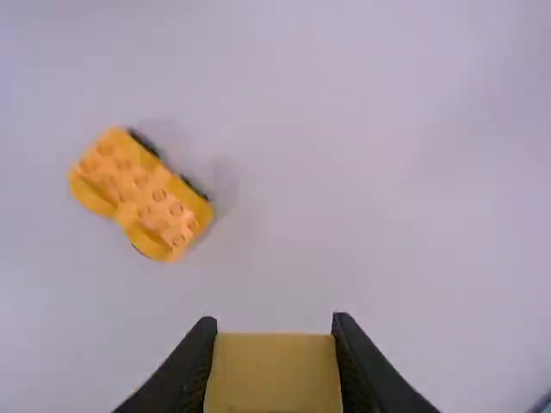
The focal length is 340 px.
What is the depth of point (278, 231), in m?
0.275
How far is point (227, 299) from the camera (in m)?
0.274
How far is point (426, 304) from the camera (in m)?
0.302
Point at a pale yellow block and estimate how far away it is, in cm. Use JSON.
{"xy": [280, 373], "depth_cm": 8.3}
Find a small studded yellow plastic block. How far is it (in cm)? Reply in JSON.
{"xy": [119, 180], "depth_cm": 23.2}
